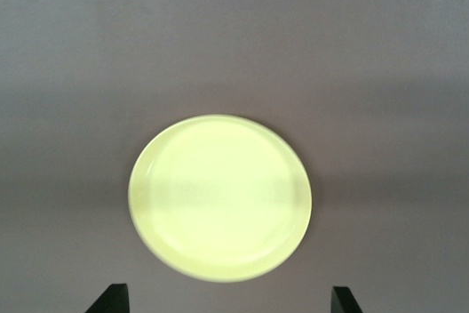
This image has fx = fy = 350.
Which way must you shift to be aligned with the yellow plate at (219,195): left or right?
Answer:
left
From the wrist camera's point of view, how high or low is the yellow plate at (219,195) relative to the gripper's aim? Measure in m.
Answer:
up: 0.010
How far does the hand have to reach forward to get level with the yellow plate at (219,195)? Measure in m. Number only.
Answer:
0.200
